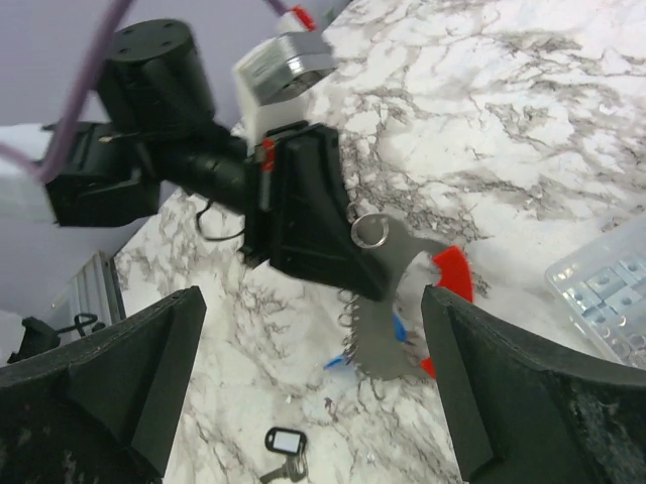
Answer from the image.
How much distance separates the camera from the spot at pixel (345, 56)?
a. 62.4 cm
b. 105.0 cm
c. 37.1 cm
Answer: a
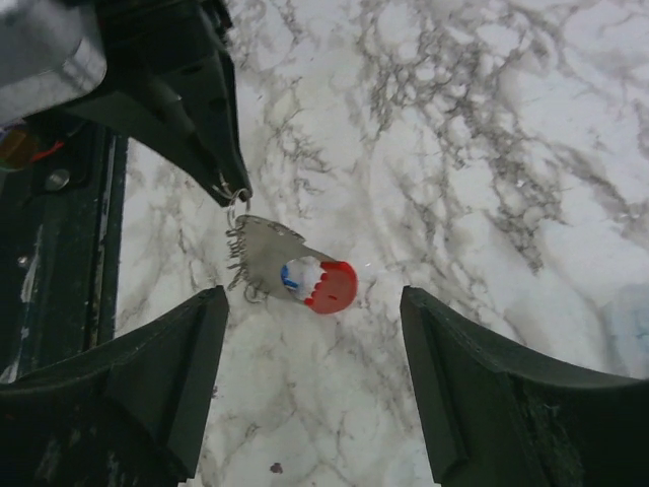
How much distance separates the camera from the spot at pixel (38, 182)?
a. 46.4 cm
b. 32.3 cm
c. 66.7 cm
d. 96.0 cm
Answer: a
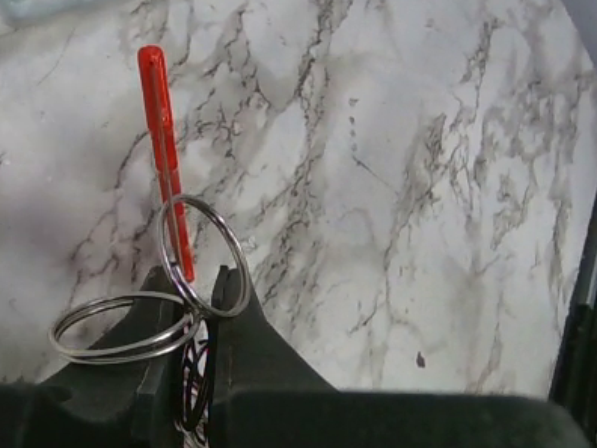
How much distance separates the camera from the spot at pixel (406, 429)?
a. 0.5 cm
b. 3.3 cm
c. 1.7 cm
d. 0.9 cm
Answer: b
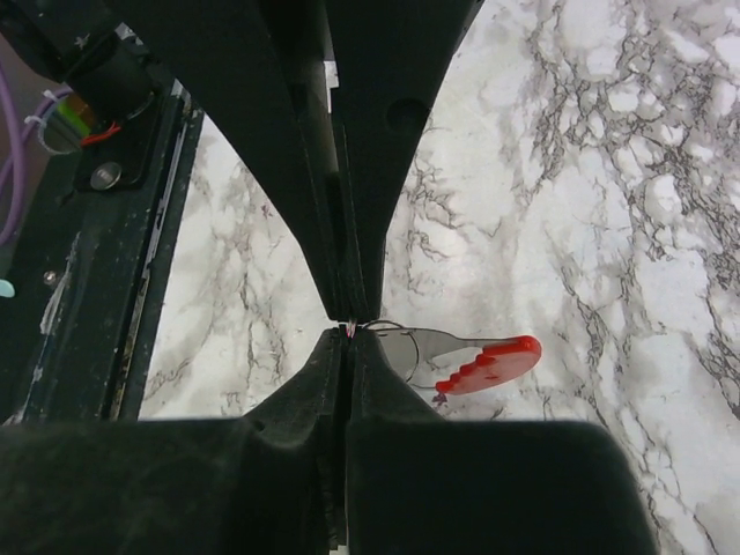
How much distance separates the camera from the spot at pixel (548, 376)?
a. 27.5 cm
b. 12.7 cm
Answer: a
